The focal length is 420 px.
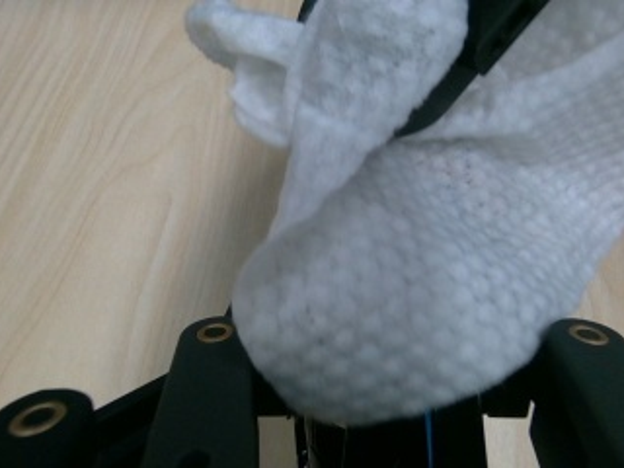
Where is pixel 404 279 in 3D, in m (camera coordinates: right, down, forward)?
(0.014, 0.007, 0.065)

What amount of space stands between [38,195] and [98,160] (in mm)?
25

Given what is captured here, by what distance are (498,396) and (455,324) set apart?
0.073ft

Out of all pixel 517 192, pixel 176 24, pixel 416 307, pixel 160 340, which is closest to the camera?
pixel 416 307

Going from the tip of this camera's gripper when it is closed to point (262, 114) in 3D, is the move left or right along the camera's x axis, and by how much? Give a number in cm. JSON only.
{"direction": "left", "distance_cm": 2.5}

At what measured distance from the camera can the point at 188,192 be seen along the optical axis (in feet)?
0.52

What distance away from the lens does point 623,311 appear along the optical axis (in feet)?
0.44

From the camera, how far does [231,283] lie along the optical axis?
145mm

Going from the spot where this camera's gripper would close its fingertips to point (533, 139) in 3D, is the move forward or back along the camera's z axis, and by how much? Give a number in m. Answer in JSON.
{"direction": "back", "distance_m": 0.027}

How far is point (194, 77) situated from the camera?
18.0 cm

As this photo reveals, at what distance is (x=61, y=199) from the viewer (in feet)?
0.53

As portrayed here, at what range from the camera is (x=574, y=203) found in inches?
3.72

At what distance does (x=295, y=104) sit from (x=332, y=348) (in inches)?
1.45

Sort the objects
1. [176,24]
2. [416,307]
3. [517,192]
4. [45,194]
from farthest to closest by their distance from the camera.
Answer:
1. [176,24]
2. [45,194]
3. [517,192]
4. [416,307]

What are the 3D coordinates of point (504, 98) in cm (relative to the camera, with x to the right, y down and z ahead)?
(3.7, -2.6, 7.9)

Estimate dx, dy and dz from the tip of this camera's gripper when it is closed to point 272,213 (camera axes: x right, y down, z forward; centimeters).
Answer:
(-3.1, -1.4, 4.3)

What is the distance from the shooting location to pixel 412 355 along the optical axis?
6.4cm

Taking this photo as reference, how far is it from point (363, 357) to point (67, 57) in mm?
193

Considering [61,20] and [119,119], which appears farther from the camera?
[61,20]

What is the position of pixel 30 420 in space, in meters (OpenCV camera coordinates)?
(-0.037, 0.025, 0.057)

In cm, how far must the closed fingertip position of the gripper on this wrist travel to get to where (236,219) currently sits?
6.2

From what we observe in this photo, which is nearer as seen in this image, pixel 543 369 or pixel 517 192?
pixel 543 369

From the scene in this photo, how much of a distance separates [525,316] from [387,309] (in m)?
0.03

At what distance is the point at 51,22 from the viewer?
19.6 centimetres

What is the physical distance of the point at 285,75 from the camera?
64 mm

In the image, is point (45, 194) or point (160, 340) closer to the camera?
point (160, 340)
